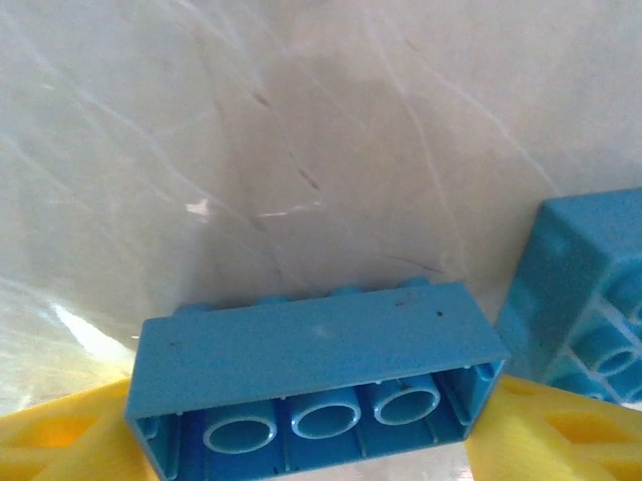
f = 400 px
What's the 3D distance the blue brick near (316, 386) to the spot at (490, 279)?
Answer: 5.2 centimeters
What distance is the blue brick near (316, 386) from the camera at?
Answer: 6.0 centimeters
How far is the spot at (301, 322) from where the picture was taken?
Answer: 6.9 centimeters
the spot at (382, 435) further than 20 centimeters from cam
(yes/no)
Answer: No
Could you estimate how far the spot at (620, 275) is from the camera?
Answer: 6.8 centimeters
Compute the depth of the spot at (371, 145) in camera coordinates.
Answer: 6.5 centimeters
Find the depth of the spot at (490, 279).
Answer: 9.1 centimeters
